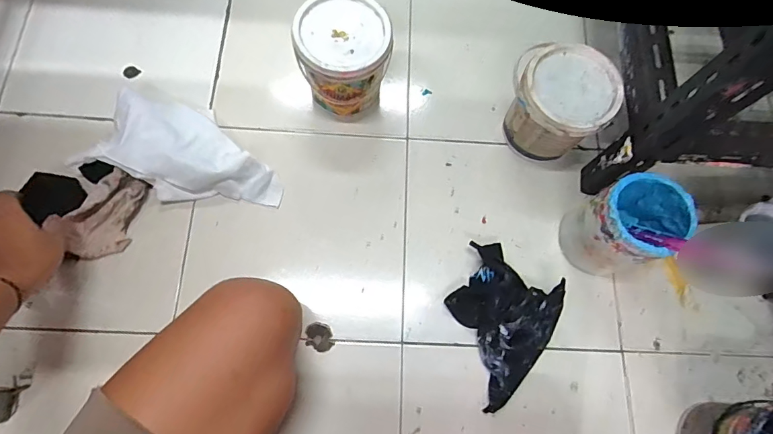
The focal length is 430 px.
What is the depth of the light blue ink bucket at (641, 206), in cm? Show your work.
Edge pixels: (559, 245), (694, 200)
Actual size: about 18.2 cm
Size in the image = sqrt((694 - 559)^2 + (245 - 200)^2) = 142 px
Distance = focal length * actual size / size in the image = 430 * 18.2 / 142 = 55.1 cm
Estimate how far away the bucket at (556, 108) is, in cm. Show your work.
Edge pixels: (511, 101), (623, 101)
Actual size: about 15.7 cm
Size in the image = 623 - 511 = 112 px
Distance = focal length * actual size / size in the image = 430 * 15.7 / 112 = 60.3 cm
